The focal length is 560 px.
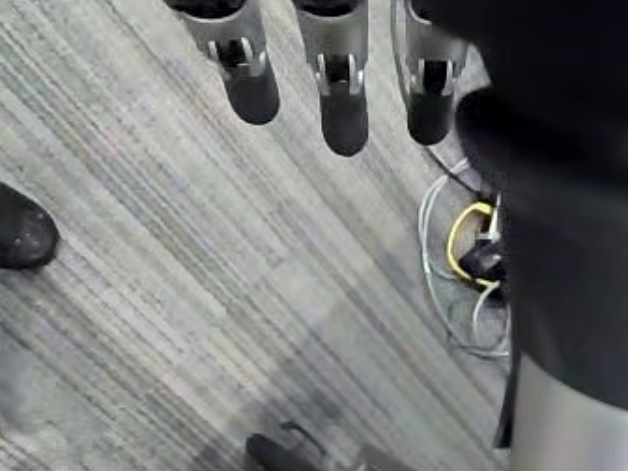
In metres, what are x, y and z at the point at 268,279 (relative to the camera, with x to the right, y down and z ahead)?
(-0.050, 0.050, 0.647)

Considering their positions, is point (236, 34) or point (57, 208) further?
point (57, 208)

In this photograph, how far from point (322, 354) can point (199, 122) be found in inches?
11.67

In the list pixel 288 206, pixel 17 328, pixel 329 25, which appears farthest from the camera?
pixel 288 206

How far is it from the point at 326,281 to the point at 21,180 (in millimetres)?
318

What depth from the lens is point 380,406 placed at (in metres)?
0.71

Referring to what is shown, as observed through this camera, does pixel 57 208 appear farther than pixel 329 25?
Yes

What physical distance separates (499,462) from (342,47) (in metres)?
0.81

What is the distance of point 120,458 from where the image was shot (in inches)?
23.05

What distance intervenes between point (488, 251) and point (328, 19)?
67.8cm

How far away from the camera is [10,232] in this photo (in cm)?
51.1

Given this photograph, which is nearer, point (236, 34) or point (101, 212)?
point (236, 34)

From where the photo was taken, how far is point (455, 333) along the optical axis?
752mm

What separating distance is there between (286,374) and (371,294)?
5.48 inches

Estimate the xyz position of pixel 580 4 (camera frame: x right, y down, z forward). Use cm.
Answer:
(2.0, -1.7, 3.9)

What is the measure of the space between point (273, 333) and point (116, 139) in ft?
0.85

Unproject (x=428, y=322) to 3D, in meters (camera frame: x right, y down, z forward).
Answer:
(0.153, 0.118, 0.738)

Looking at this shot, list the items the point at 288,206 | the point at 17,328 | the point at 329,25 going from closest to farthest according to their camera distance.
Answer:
the point at 329,25
the point at 17,328
the point at 288,206

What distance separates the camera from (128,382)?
1.929 feet

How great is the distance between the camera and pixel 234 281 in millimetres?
631

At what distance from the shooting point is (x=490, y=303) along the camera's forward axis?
30.59 inches

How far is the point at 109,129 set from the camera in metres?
0.58

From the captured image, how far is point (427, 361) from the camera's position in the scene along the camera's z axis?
736mm
